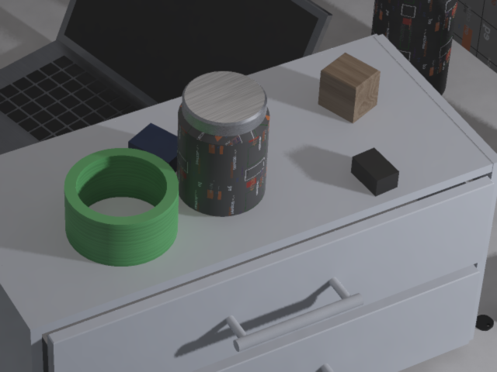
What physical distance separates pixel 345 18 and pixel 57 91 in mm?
358

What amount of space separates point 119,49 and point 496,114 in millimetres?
415

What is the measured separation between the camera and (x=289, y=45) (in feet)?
6.754

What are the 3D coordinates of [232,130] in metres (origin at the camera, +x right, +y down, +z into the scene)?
(-0.013, -0.046, 1.672)

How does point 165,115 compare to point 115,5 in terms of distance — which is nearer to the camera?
point 165,115

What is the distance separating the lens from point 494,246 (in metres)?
2.061

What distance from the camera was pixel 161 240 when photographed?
1690mm

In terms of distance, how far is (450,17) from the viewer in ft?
7.076

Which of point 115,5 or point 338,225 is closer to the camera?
point 338,225

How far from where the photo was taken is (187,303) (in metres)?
1.693

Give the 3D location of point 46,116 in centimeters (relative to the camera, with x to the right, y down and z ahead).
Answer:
(-21.4, -7.4, 216.3)

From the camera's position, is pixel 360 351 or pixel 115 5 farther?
pixel 115 5

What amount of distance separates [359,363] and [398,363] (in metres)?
0.050

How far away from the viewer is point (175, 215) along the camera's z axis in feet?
5.565

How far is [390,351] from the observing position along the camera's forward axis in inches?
74.24

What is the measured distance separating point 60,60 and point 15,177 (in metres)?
0.485

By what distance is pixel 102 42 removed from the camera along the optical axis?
222.0cm
